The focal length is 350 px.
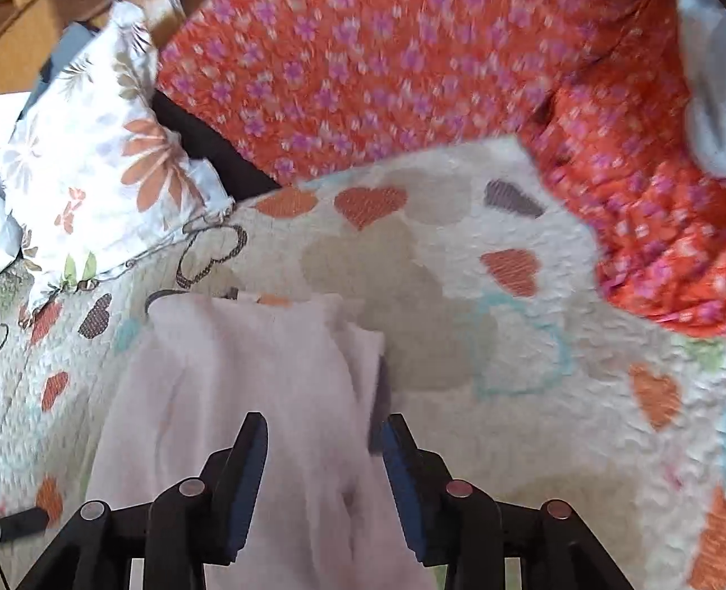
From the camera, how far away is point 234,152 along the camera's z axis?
18.31 inches

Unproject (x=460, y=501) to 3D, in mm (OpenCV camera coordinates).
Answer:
(24, 47, 68)

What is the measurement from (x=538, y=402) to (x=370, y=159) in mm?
415

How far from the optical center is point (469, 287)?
28.6cm

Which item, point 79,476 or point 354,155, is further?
point 354,155

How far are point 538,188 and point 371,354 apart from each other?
311 millimetres

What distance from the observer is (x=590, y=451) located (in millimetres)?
172

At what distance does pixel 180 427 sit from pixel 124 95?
0.435 m

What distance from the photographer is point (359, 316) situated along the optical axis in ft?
0.931

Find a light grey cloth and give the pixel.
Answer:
(722,97)

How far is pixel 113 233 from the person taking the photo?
1.287 feet

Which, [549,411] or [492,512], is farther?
[549,411]

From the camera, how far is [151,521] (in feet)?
0.169

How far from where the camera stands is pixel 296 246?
0.358 meters

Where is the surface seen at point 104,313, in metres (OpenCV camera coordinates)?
(-0.340, 0.016, 0.363)

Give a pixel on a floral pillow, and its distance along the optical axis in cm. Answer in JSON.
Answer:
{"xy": [105, 131], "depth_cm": 33.4}

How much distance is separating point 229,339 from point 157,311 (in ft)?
0.310

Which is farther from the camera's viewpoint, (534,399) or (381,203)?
(381,203)

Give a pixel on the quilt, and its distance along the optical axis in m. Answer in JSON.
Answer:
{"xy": [525, 338], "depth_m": 0.244}

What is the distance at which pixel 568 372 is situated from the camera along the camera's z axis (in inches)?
8.53
